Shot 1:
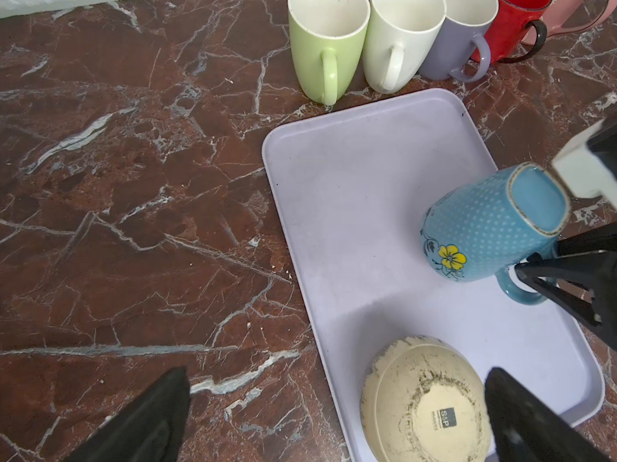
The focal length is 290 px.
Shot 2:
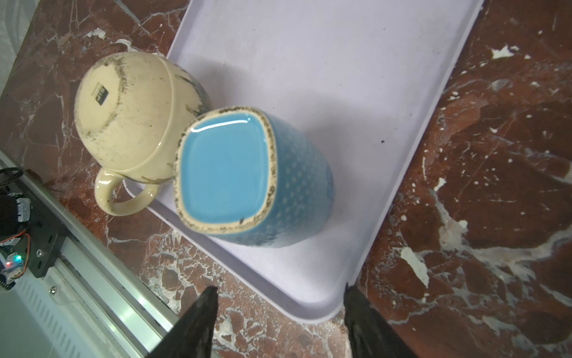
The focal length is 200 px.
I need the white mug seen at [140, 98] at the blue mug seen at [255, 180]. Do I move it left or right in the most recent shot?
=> right
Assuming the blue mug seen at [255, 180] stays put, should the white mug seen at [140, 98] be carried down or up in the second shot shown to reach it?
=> down
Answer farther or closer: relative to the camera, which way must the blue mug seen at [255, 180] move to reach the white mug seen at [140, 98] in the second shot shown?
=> farther
